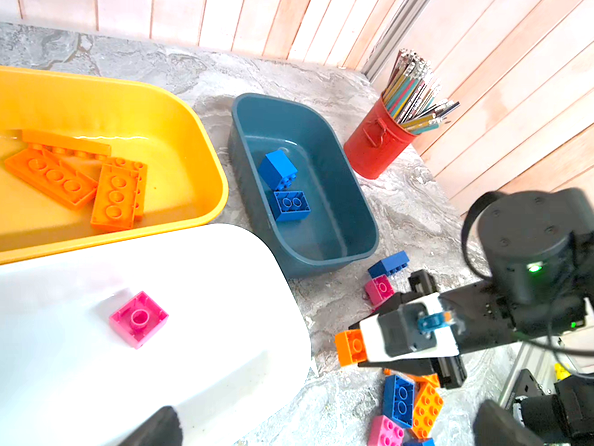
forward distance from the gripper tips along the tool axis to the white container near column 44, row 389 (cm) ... 10
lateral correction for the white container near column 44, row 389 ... left
